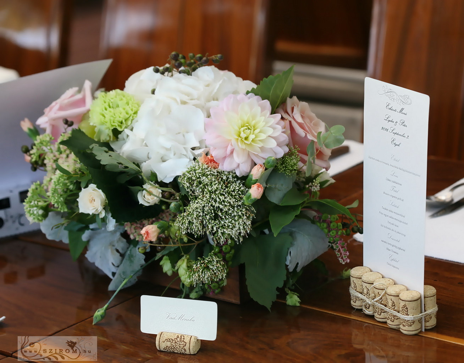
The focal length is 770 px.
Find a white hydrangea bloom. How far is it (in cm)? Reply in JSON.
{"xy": [174, 117], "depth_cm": 84.7}
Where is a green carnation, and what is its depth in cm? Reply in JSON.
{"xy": [112, 113], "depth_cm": 88.9}
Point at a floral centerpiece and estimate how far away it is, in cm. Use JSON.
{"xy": [188, 179], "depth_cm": 80.8}
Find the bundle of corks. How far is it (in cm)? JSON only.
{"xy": [392, 301], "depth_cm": 78.4}
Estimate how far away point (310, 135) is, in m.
0.845
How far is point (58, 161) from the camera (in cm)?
94.5
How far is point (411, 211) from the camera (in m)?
0.767
